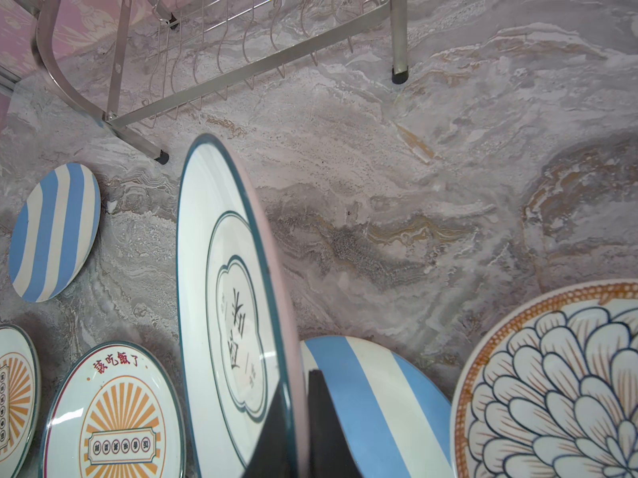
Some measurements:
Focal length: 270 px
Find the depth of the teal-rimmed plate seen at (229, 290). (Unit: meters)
0.158 meters.

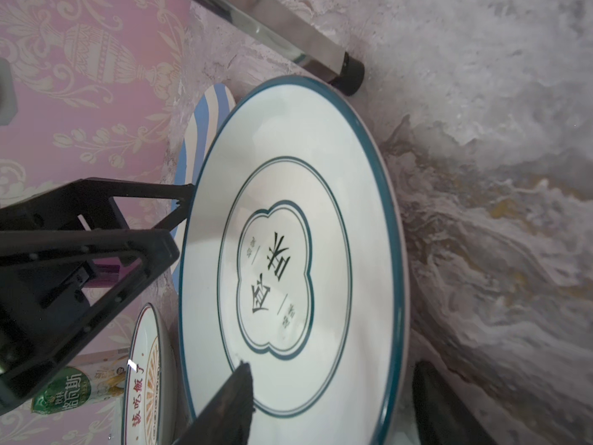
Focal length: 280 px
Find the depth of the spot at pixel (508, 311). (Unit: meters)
0.075 meters.

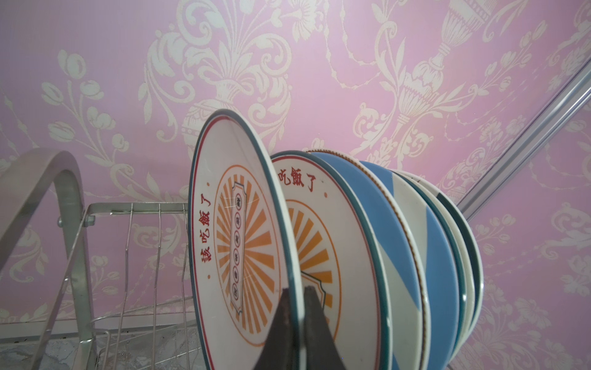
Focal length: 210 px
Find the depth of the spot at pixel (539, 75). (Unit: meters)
0.378 meters.

